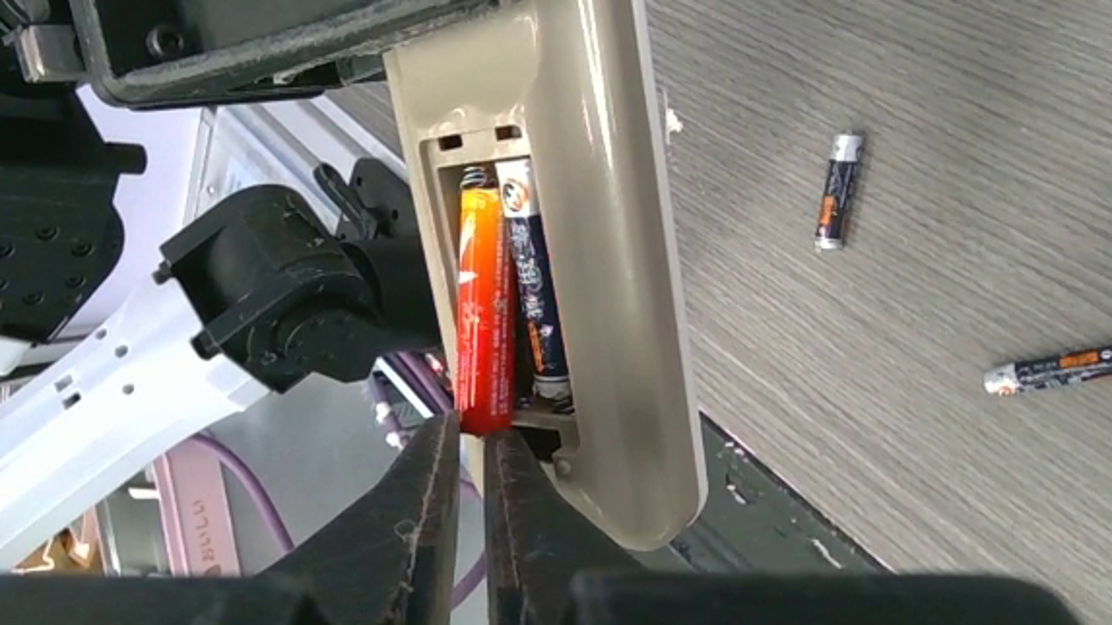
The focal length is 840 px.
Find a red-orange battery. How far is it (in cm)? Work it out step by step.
Location: (484, 379)
Opposite edges: (483, 434), (488, 185)
Size in pixels = sqrt((488 - 483)^2 + (434 - 185)^2) = 249 px
Physical size ≈ 4.2 cm
Depth = focal length * physical size / size in pixels = 840 * 4.2 / 249 = 14.2 cm
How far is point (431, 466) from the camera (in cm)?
11.6
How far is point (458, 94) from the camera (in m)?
0.135
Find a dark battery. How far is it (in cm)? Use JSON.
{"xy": [1066, 369], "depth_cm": 25.9}
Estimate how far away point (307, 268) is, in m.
0.365
